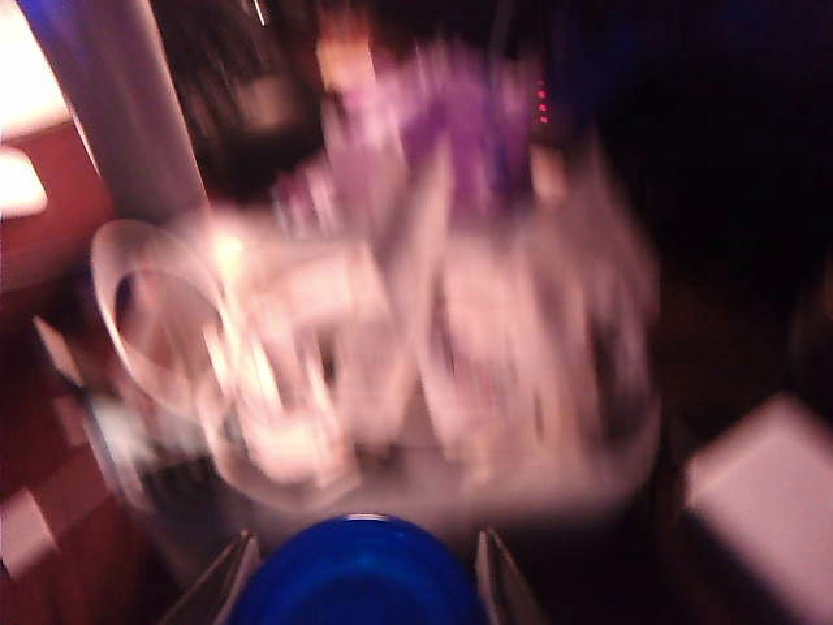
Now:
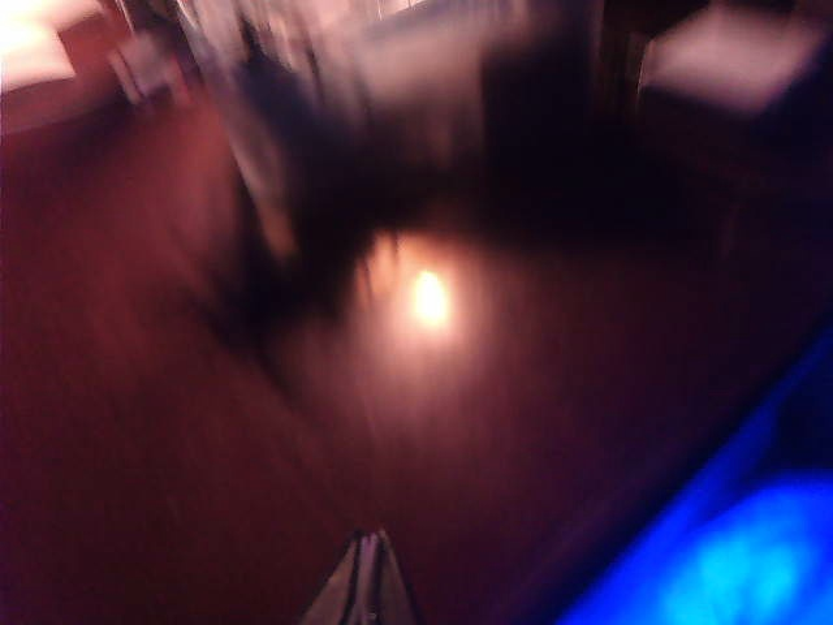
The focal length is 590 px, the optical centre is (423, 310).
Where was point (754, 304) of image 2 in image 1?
out of view
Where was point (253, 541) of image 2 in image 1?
out of view
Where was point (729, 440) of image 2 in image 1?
out of view
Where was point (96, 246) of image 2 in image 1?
out of view
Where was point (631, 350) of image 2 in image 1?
out of view
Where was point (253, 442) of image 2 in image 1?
out of view
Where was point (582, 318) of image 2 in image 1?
out of view
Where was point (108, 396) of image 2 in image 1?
out of view
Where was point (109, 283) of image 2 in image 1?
out of view
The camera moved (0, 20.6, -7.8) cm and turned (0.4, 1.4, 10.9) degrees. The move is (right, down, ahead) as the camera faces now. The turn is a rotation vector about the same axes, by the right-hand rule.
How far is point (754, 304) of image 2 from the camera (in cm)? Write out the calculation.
Match in image 1: out of view, so can't triangulate
Depth by eye ≈ 26.1 cm
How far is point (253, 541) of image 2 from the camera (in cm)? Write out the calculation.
Match in image 1: out of view, so can't triangulate
Depth by eye ≈ 21.1 cm
